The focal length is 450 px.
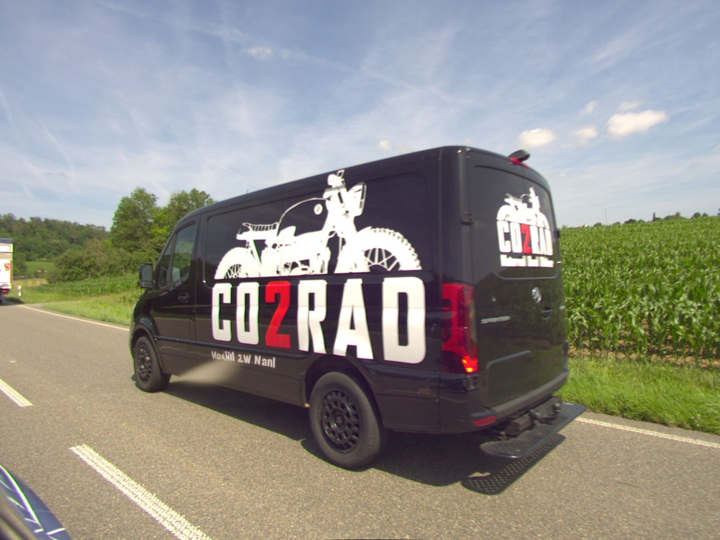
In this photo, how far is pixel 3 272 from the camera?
23.8 m

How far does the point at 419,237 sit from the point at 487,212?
1.68 ft

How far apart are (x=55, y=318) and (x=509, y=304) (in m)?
19.7

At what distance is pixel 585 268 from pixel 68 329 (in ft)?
50.0

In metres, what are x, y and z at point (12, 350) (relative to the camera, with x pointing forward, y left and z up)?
(9.69, 7.28, -1.65)

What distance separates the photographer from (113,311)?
61.0 ft

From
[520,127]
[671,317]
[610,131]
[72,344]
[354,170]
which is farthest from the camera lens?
[72,344]

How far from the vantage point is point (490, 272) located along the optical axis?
2592mm

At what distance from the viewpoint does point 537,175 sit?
2482mm

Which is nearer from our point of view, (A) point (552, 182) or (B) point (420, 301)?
(A) point (552, 182)

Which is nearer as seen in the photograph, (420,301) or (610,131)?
(610,131)

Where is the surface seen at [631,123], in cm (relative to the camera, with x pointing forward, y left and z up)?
(220, -136, 71)

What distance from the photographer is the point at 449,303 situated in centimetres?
279

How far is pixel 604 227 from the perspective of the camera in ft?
7.37

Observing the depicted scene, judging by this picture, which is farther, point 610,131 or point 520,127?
point 520,127

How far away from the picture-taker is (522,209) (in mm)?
2560

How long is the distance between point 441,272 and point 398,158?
867mm

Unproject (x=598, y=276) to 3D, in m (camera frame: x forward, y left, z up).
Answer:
(2.23, -1.21, -0.03)

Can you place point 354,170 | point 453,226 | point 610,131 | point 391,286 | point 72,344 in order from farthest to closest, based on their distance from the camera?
point 72,344 > point 354,170 > point 391,286 > point 453,226 > point 610,131

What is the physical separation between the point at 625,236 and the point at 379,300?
62.5 inches

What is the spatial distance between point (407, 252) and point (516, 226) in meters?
0.78

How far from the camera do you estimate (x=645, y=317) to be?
6.70 feet

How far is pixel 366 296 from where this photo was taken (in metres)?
3.28
